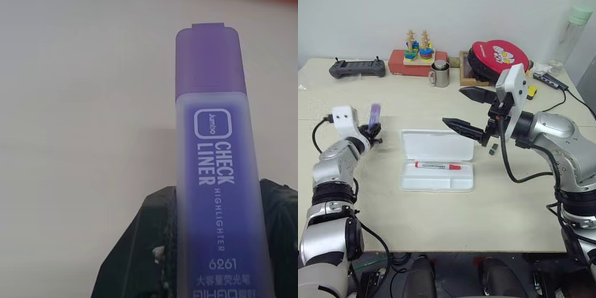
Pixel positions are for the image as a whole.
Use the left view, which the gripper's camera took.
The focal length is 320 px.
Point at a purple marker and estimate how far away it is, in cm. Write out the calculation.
Pixel: (217, 184)
Opposite edges: (177, 190), (259, 189)
Apparent span = √((259 - 177)² + (190 - 189)²) = 82 px
Physical span ≈ 2.3 cm
Depth = focal length · physical span / apparent span = 320 · 2.3 / 82 = 9.0 cm
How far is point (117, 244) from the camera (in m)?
0.070
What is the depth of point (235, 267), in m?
0.079
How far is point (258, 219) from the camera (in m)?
0.084
